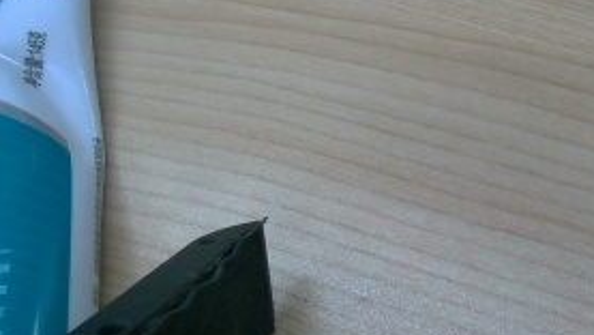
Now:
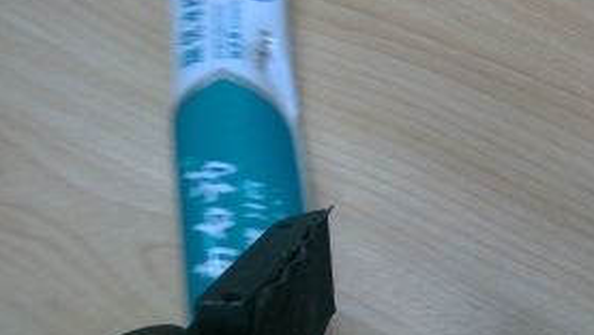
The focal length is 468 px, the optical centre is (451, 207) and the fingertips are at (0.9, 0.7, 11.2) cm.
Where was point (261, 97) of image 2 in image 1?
[17, 120]
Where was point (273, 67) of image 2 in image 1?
[52, 79]
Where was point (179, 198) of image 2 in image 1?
out of view
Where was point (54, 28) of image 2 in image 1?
out of view
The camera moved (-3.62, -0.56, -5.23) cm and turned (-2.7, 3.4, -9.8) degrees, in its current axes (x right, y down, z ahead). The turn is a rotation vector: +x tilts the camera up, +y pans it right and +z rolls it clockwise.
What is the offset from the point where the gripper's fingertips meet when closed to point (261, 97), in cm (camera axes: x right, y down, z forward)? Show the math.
In image 1: (17, 120)
Lens distortion: small
With the camera's turn undone = (17, 120) rotated by (2.7, -3.4, 9.8) degrees = (-19, 10)
Disparity in x = -19 - 261 = -280 px
Pixels from centre = -19 - 451 = -470 px
Depth = (focal length * move right - pixels from centre * move ahead) / disparity = (468 * (-3.62) - (-470) * (-5.23)) / (-280) = (-1694.16 - 2458.1) / (-280) = -4152.26 / (-280) = 14.8 cm
Right of the camera = (x - centre x) * depth / focal length = (261 - 451) * 14.8 / 468 = -6.0 cm
Down from the camera = (y - centre y) * depth / focal length = (97 - 207) * 14.8 / 468 = -3.5 cm
From the fingertips = (right, down, depth) - fingertips = (-6.0, -3.5, 14.8) - (0.9, 0.7, 11.2) = (-6.9, -4.2, 3.6) cm
Between the fingers? no
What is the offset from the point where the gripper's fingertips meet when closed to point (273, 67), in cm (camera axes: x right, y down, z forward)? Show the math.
In image 1: (52, 79)
Lens distortion: small
With the camera's turn undone = (52, 79) rotated by (2.7, -3.4, 9.8) degrees = (26, -26)
Disparity in x = 26 - 273 = -247 px
Pixels from centre = 26 - 451 = -425 px
Depth = (focal length * move right - pixels from centre * move ahead) / disparity = (468 * (-3.62) - (-425) * (-5.23)) / (-247) = (-1694.16 - 2222.75) / (-247) = -3916.91 / (-247) = 15.9 cm
Right of the camera = (x - centre x) * depth / focal length = (273 - 451) * 15.9 / 468 = -6.0 cm
Down from the camera = (y - centre y) * depth / focal length = (67 - 207) * 15.9 / 468 = -4.8 cm
From the fingertips = (right, down, depth) - fingertips = (-6.0, -4.8, 15.9) - (0.9, 0.7, 11.2) = (-6.9, -5.5, 4.7) cm
Between the fingers? no
